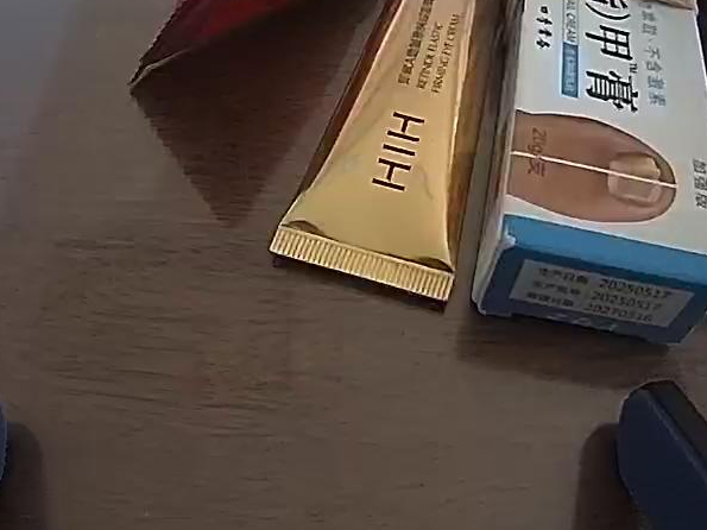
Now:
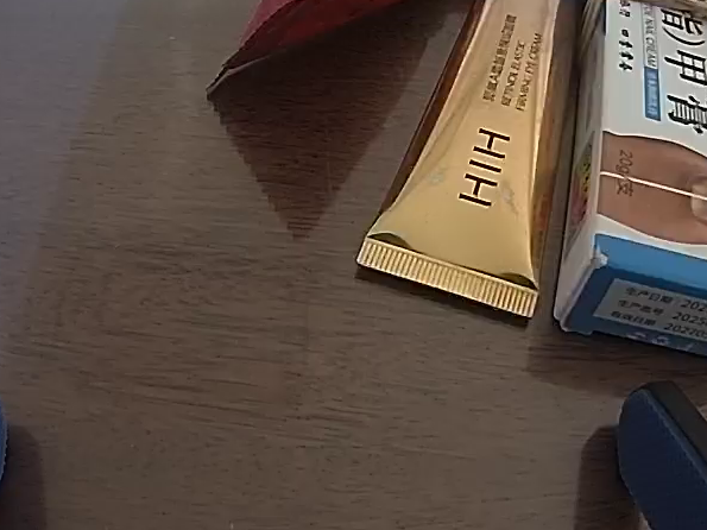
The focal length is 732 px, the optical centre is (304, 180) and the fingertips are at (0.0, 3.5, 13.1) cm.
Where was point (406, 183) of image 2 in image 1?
[321, 170]
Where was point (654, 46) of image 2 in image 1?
[574, 22]
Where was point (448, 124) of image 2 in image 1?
[363, 109]
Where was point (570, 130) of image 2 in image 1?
[493, 110]
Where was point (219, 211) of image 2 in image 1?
[140, 204]
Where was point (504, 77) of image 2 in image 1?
[420, 60]
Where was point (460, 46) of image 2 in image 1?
[379, 31]
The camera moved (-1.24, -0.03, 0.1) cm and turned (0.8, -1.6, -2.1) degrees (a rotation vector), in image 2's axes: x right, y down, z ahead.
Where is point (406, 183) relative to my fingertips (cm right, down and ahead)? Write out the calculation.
Match in image 1: (321, 170)
Lens distortion: small
Corrected for the turn = (321, 170) rotated by (-0.8, 1.6, 2.1) degrees = (342, 181)
Parallax in x = 342 − 406 = -64 px
Pixels from centre = 342 − 304 = 38 px
Depth = (focal length × move right − pixels from centre × move ahead) ÷ parallax = (732 × (-1.24) − 38 × 0.1) ÷ (-64) = (-907.68 − 3.8) ÷ (-64) = -911.48 ÷ (-64) = 14.2 cm
Right of the camera = (x − centre x) × depth ÷ focal length = (406 − 304) × 14.2 ÷ 732 = 2.0 cm
Down from the camera = (y − centre y) × depth ÷ focal length = (183 − 180) × 14.2 ÷ 732 = 0.1 cm
From the fingertips = (right, down, depth) − fingertips = (2.0, 0.1, 14.2) − (0.0, 3.5, 13.1) = (2.0, -3.4, 1.1) cm
Is that point where the fingertips would close? no
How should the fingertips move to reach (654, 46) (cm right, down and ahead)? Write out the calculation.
Match in image 1: (574, 22)
Lens distortion: too large to triangulate
Depth by eye ≈ 13.9 cm
Right of the camera ≈ 7.3 cm
Down from the camera ≈ -2.8 cm
From the fingertips = (right, down, depth) − fingertips = (7.3, -2.8, 13.9) − (0.0, 3.5, 13.1) = (7.3, -6.3, 0.8) cm
Is that point where the fingertips would close? no
